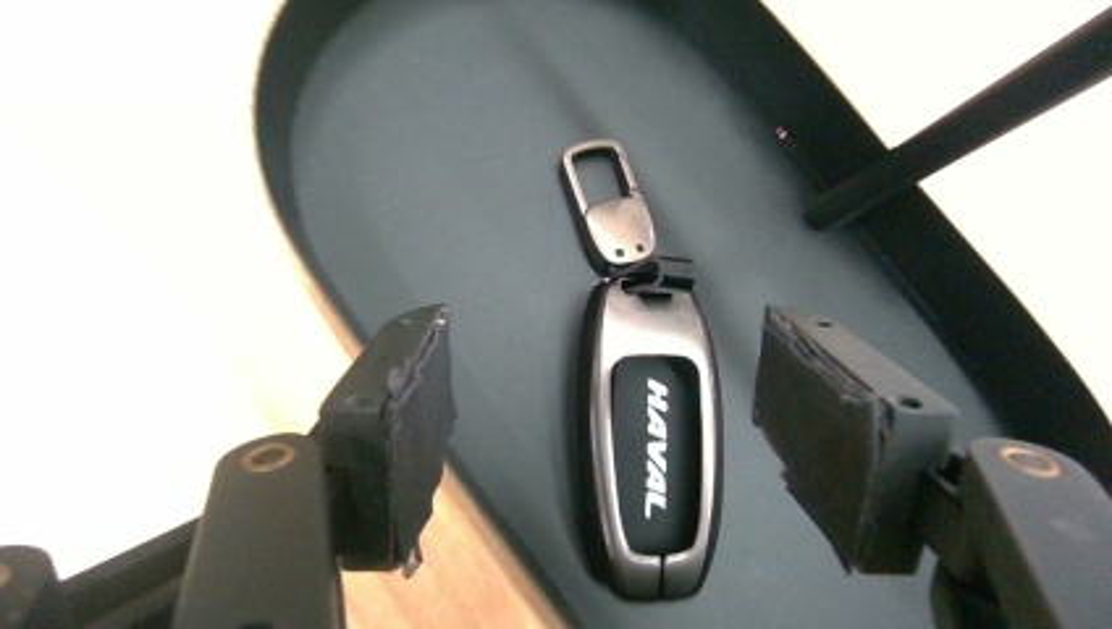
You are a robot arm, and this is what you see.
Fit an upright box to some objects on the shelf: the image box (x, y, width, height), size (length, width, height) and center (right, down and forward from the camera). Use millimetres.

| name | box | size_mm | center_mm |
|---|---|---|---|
| black silver car key | [577, 246, 144, 354] | [94, 38, 16] | [25, 29, 163] |

